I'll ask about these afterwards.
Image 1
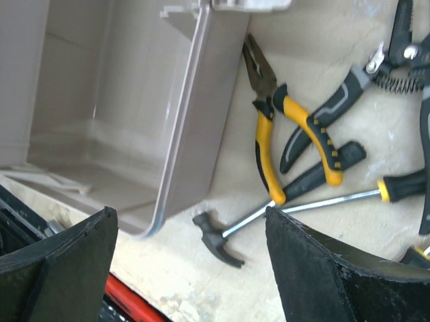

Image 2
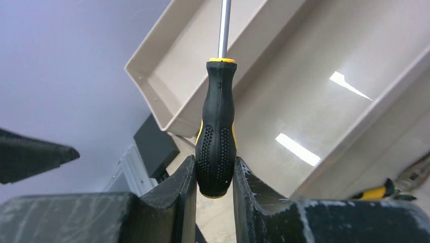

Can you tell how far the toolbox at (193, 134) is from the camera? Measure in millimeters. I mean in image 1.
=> 220 mm
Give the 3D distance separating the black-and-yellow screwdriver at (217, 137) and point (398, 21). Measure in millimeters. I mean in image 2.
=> 248 mm
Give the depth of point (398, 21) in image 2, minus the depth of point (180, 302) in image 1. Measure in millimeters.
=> -89 mm
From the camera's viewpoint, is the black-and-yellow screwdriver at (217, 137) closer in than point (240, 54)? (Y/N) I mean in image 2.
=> Y
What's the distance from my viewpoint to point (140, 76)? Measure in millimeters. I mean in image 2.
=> 348 mm
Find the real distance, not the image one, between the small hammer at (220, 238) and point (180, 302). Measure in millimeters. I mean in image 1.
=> 99 mm
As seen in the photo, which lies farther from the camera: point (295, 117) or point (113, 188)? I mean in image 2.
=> point (113, 188)
